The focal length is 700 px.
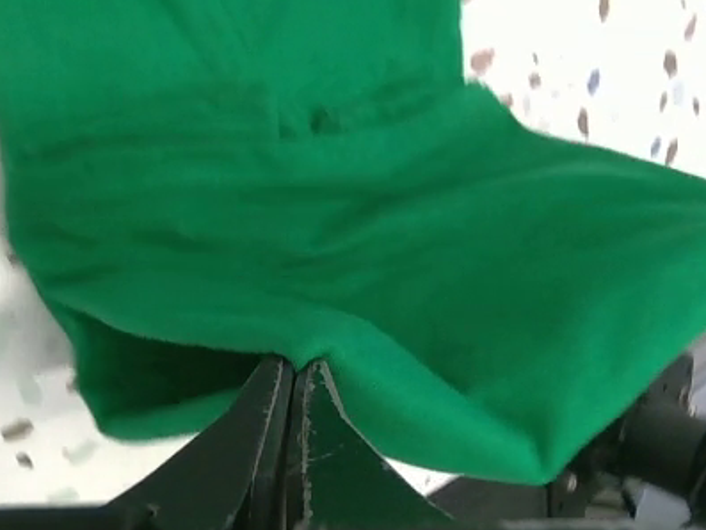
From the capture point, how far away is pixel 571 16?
0.40 metres

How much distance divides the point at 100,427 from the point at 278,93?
0.458 ft

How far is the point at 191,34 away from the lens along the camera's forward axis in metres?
0.24

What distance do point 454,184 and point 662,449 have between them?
30.8cm

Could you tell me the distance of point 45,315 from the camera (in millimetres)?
237

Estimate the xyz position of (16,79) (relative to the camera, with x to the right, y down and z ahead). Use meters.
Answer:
(-0.105, -0.058, 0.211)

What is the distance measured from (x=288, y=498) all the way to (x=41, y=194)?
0.18 meters

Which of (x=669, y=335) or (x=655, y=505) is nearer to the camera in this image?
(x=669, y=335)

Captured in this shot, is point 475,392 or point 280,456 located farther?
point 475,392

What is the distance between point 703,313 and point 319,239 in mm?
135

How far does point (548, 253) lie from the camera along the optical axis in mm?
243

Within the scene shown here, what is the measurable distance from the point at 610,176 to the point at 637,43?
236mm

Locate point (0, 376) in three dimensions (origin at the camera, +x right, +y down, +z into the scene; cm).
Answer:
(-12.0, 3.8, 23.2)

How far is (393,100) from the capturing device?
30.4 cm

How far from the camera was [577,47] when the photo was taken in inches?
15.97

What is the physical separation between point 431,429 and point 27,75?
0.16 m

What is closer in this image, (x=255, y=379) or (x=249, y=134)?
(x=255, y=379)

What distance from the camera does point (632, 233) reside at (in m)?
0.24

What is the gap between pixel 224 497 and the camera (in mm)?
76

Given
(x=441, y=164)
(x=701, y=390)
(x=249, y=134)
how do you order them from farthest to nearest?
1. (x=701, y=390)
2. (x=441, y=164)
3. (x=249, y=134)

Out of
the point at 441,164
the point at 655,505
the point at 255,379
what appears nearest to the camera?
the point at 255,379

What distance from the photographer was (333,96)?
288 mm

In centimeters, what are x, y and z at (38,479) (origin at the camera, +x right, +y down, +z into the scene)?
(-11.5, 7.8, 24.9)
